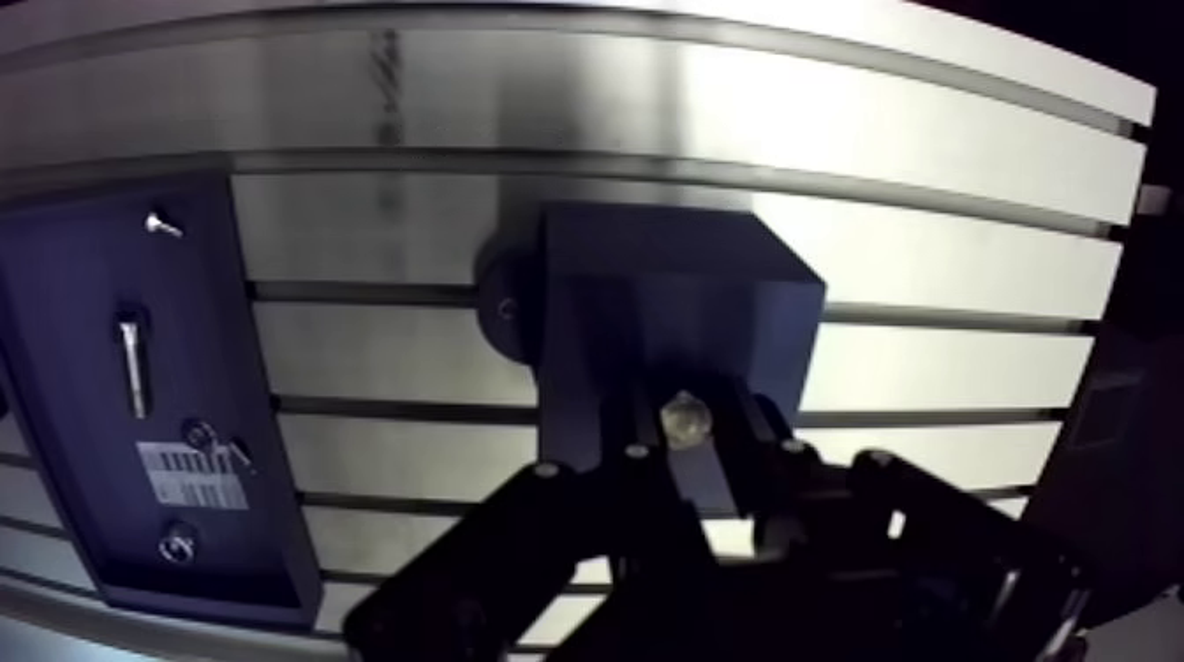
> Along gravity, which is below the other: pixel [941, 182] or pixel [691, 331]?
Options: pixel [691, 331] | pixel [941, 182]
pixel [941, 182]
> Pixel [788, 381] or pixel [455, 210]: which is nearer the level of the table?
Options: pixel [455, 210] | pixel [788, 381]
pixel [455, 210]
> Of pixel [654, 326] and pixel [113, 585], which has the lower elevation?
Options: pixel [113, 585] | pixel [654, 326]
pixel [113, 585]
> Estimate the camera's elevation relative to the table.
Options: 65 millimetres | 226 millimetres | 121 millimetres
226 millimetres
